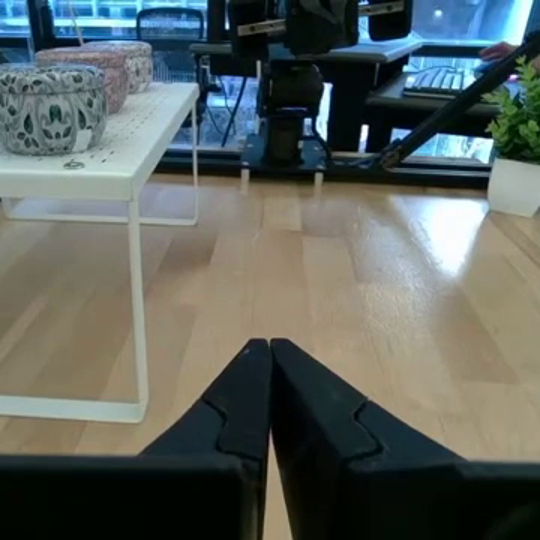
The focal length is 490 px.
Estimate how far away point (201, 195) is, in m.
0.652
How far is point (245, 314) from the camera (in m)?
0.402
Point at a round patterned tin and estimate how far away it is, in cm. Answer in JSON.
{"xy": [44, 99], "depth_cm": 22.5}
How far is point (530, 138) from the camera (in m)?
0.558
